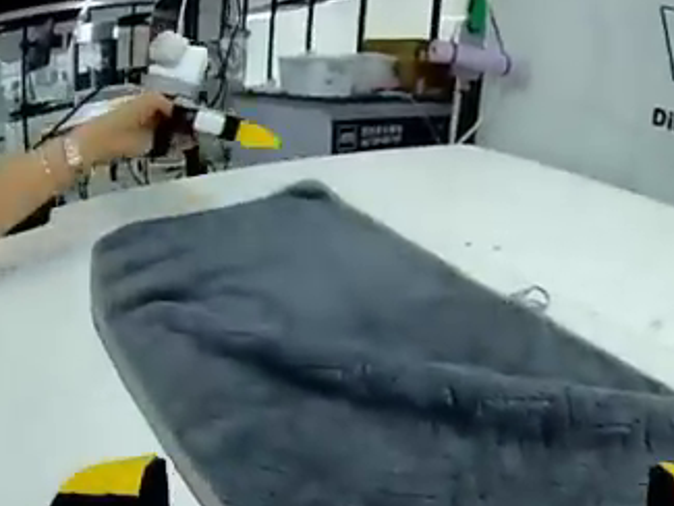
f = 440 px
Nearer to camera: the grey towel near [428, 390], or the spot at [540, 297]? Answer in JSON.
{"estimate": "grey towel near [428, 390]"}
Taking 200 mm as the threshold, is the spot at [575, 310] beyond it from the camera? Answer in JSON.
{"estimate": true}
Judging from the image, how far is the spot at [540, 297] from the spot at [575, 310] in mm? Answer in JSON.
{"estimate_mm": 36}
Of the spot at [75, 25] and the spot at [444, 75], which has the smaller depth? Answer in JSON.
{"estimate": "spot at [444, 75]"}
How far does the spot at [577, 123] sit from the spot at [247, 488] in mm? Answer in JSON.
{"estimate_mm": 2667}
